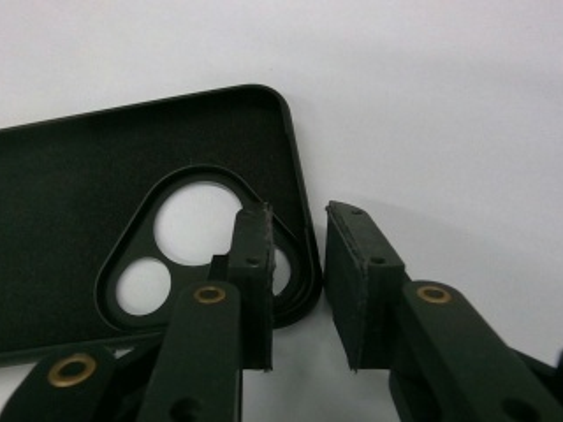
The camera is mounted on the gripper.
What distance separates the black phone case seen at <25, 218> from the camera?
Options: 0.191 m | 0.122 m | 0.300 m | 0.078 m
0.122 m
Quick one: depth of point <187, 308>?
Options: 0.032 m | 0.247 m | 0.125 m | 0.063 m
0.063 m
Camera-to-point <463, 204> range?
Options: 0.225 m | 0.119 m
0.119 m
